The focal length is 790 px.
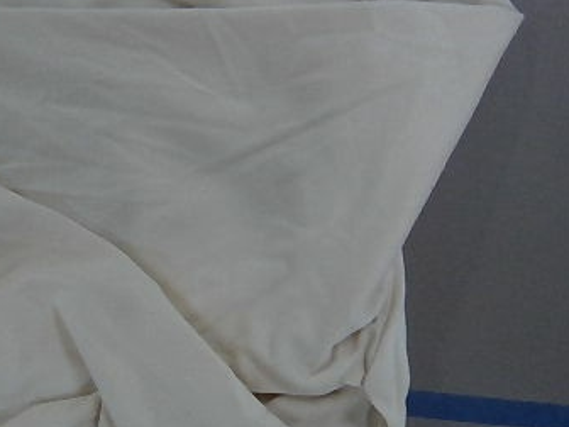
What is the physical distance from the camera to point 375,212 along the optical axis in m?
0.294

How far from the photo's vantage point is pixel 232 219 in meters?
0.297

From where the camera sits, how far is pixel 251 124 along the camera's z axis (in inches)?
11.79

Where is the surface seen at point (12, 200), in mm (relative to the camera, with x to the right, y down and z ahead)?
(-100, -5, 293)

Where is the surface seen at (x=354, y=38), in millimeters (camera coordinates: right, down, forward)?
(27, -67, 300)

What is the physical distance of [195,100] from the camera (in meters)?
0.299

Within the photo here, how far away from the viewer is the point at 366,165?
0.300m

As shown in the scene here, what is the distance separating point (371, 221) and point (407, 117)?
0.042 metres

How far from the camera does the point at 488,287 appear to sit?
0.979ft

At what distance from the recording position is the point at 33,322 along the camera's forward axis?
28.4 centimetres

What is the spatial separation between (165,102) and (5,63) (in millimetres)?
60

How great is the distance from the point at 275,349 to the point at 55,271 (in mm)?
86

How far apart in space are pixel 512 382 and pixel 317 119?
12.4cm

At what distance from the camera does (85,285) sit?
0.293 m

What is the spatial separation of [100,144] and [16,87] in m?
0.038

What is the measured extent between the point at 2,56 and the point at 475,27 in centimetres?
17.8

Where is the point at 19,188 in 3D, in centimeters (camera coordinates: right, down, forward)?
(-9.8, -0.9, 29.6)

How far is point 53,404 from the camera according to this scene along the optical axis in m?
0.283
